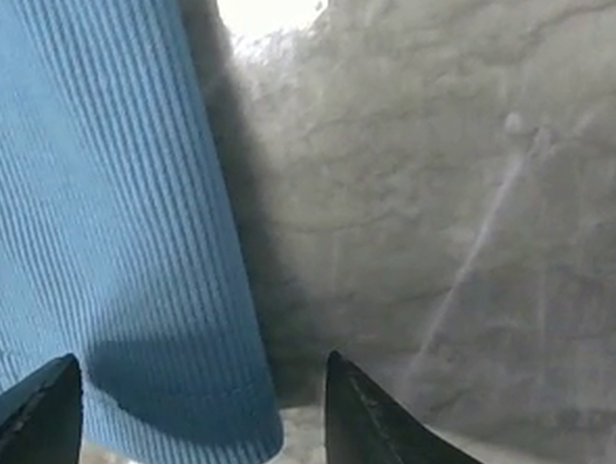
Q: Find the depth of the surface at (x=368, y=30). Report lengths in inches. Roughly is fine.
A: I'd say 5 in.
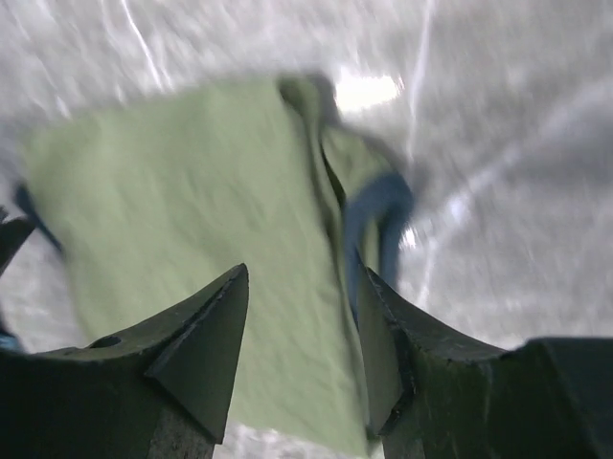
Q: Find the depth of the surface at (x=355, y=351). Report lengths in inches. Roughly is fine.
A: I'd say 10 in.
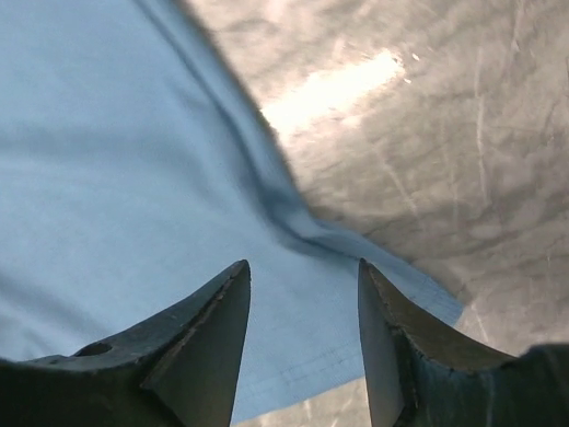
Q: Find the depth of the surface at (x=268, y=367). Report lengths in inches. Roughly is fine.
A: I'd say 8 in.
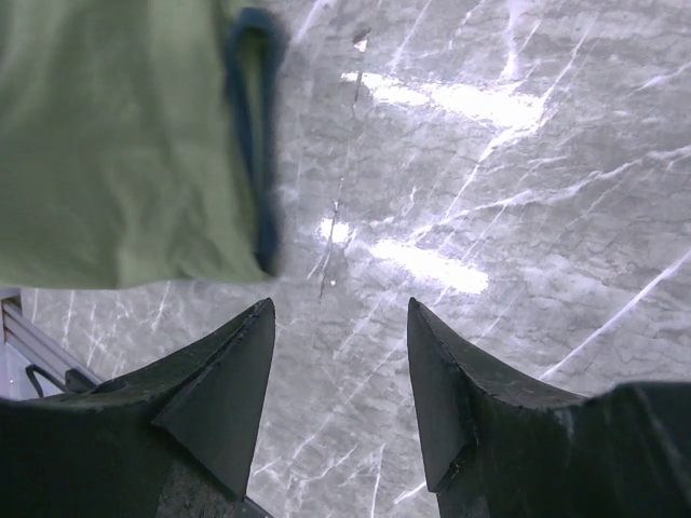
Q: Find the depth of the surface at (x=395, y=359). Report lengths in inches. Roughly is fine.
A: I'd say 12 in.
